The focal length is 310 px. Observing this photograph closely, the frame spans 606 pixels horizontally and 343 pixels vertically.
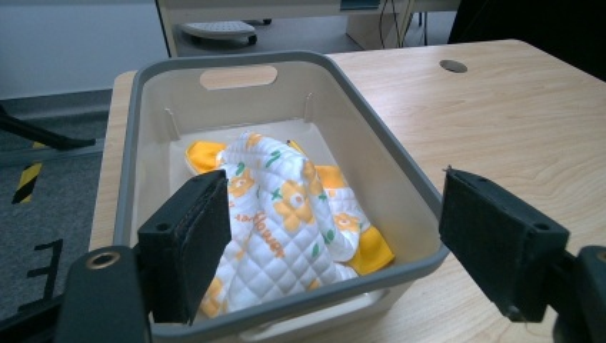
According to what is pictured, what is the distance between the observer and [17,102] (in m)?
1.234

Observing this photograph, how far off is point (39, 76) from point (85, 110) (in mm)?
188

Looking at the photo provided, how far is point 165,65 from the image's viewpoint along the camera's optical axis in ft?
0.990

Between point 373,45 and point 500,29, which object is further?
point 373,45

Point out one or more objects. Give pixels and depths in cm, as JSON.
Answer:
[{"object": "cloth", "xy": [286, 215], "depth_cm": 17.8}]

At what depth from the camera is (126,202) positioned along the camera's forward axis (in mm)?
181

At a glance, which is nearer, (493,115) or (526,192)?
(526,192)

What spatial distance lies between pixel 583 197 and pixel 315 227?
33.7 cm

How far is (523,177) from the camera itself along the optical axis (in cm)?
35.4

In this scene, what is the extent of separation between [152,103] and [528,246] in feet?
1.029

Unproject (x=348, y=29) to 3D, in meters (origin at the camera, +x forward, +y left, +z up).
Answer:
(2.064, -0.298, 0.951)

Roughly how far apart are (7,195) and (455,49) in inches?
52.85

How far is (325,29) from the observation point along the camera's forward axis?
2.081m

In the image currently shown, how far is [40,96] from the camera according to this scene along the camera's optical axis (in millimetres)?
1249

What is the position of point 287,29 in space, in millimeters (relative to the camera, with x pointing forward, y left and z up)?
(2027, 101, 934)

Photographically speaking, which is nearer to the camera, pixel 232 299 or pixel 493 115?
pixel 232 299

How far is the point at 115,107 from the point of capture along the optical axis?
389 mm

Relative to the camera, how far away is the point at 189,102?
0.334 meters
